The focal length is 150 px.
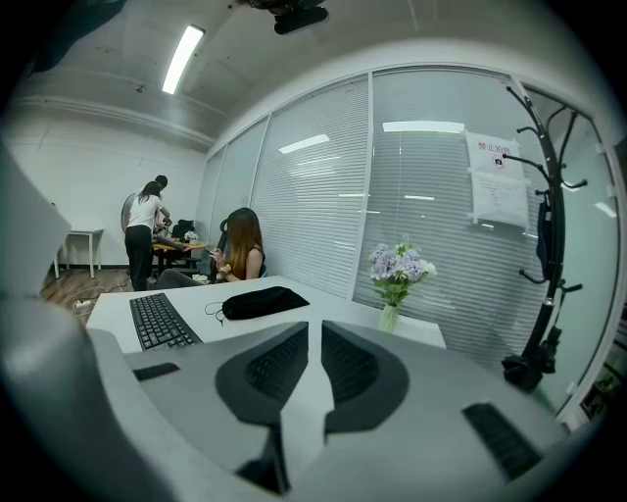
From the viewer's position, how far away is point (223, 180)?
1.71 metres

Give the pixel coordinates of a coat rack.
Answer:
(545, 245)

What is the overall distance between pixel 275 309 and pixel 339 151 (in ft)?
3.08

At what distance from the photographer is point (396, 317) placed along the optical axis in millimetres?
411

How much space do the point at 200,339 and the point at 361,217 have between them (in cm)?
79.6

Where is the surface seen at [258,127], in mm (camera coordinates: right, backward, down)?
(-653, -1355, -1386)

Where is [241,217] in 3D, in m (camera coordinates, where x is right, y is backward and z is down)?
(-0.495, -0.921, -0.208)

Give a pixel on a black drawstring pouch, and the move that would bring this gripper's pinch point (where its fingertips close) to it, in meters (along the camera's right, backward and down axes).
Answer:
(262, 303), offset (-0.195, -0.418, 0.159)

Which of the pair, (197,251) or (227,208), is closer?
(227,208)

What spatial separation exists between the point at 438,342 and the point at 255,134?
221.8 cm

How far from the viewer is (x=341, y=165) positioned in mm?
811

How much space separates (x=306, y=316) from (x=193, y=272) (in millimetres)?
1101

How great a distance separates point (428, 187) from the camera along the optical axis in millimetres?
564

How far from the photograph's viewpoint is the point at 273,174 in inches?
45.03

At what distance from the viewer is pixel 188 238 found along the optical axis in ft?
5.17

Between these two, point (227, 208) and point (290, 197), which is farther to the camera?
point (227, 208)

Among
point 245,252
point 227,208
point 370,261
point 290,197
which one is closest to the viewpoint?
point 370,261

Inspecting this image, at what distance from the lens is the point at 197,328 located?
1.070 feet

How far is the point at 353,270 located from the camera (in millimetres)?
752
